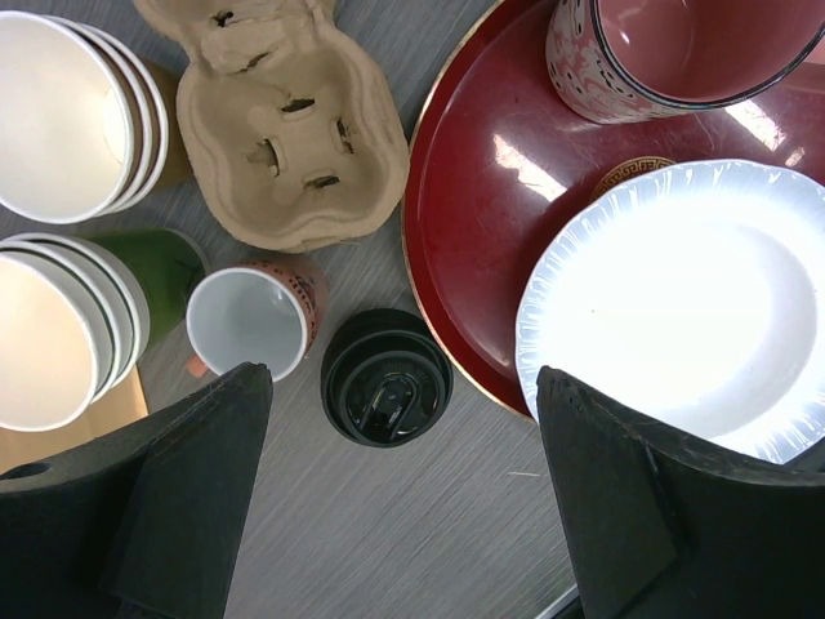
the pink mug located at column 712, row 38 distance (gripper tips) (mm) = 253
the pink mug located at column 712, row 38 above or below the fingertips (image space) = above
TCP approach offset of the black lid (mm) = 93
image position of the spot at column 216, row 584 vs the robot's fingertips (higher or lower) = lower
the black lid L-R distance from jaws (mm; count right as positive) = -14
